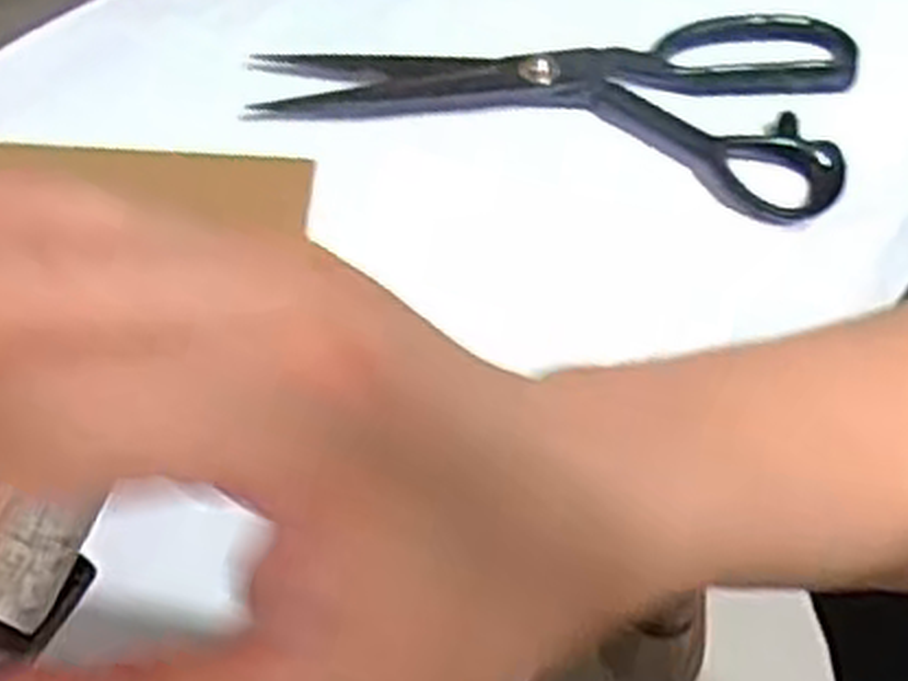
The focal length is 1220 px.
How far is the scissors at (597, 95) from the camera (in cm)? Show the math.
Opposite edges: (248, 106), (845, 167)
Physical span parallel to the image plane ≈ 24.0 cm
Apparent span = √((845 − 248)² + (167 − 106)²) = 600 px
Depth = focal length × physical span ÷ apparent span = 1220 × 24.0 ÷ 600 = 48.8 cm
